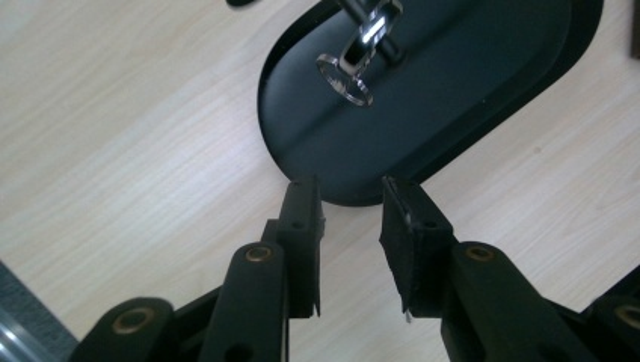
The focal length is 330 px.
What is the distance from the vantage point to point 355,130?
27.4 cm

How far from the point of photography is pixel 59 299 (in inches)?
10.37

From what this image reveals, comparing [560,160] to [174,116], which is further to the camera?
[560,160]

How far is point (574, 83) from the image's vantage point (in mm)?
288

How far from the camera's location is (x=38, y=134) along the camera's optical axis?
0.25 m

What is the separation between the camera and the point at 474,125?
0.918 feet

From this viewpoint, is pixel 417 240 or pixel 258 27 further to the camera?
pixel 258 27

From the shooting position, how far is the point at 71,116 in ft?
0.83

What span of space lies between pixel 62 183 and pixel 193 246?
4.47 inches

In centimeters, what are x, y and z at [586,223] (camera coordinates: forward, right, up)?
(29.9, 24.5, -3.9)

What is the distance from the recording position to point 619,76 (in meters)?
0.29

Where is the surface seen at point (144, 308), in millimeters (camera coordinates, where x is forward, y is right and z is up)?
(58, -32, -23)

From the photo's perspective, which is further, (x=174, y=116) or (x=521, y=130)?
(x=521, y=130)

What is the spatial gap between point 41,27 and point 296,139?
0.21 m

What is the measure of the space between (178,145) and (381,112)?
16.8 centimetres

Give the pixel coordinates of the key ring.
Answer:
[355, 71]

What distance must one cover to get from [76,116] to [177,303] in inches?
6.69

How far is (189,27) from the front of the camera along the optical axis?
25.8 cm
